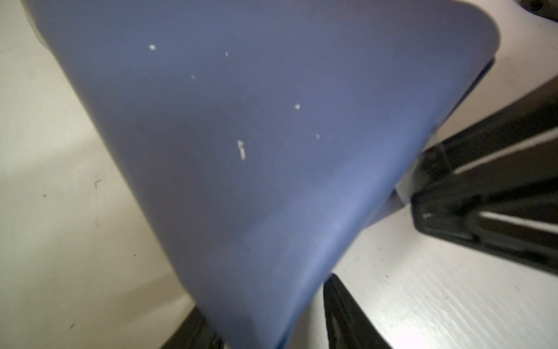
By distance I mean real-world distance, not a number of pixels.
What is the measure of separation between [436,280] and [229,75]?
0.488 ft

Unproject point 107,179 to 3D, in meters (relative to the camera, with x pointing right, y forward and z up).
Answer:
(-0.112, 0.127, -0.003)

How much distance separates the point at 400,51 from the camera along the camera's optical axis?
74 mm

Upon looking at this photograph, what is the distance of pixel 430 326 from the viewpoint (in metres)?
0.104

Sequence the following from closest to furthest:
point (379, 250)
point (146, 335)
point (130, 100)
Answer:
point (130, 100) → point (146, 335) → point (379, 250)

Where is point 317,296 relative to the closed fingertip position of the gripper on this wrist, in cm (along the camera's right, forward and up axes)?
(2.2, 1.3, -1.2)

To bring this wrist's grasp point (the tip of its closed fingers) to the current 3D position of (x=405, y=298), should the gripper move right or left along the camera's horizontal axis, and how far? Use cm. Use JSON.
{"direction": "right", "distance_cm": 7.2}

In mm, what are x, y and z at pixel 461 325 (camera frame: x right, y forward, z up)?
(99, 105, -77)

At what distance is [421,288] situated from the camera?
0.111 metres

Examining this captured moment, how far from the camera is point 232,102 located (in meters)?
0.063

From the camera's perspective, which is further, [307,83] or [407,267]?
[407,267]

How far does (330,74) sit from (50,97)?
215 mm

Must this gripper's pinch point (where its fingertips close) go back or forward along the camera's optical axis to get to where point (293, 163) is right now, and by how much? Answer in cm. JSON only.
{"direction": "back", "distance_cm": 4.0}

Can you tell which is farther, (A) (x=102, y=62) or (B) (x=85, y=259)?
(B) (x=85, y=259)

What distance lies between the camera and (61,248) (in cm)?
10.9

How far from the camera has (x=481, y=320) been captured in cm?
10.6

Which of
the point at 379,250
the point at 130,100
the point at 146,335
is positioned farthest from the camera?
the point at 379,250

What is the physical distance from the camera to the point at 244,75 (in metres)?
0.068

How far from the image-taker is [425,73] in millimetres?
70

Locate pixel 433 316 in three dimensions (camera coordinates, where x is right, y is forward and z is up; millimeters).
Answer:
(84, 106, -73)

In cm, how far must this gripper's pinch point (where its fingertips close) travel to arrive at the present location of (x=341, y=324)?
3.4

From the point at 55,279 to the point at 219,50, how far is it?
13.9 centimetres

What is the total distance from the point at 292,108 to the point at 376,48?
0.145 ft

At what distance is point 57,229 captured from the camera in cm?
11.2

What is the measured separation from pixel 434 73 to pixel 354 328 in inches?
3.41

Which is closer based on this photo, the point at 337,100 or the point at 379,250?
the point at 337,100

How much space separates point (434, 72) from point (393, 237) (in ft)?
0.294
